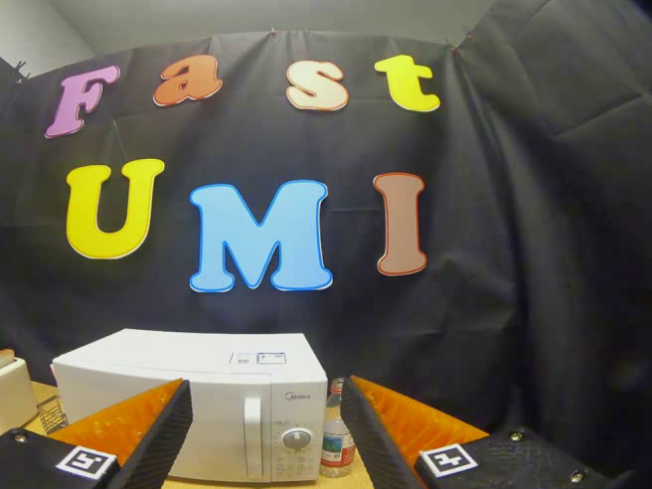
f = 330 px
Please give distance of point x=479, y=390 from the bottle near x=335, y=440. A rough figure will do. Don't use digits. fifty-six centimetres
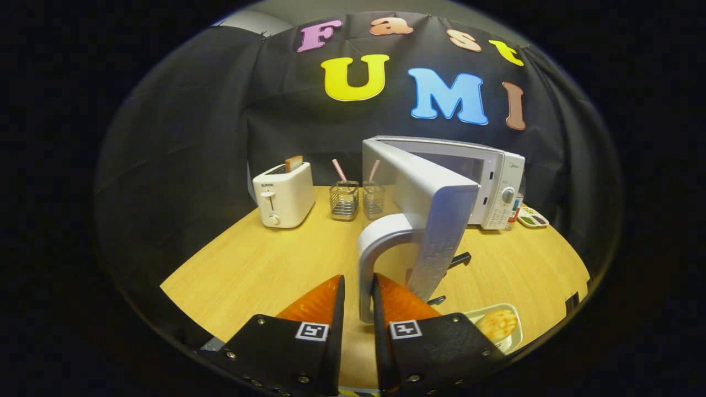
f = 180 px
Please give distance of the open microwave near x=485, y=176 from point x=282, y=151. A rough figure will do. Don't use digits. eighty-seven centimetres
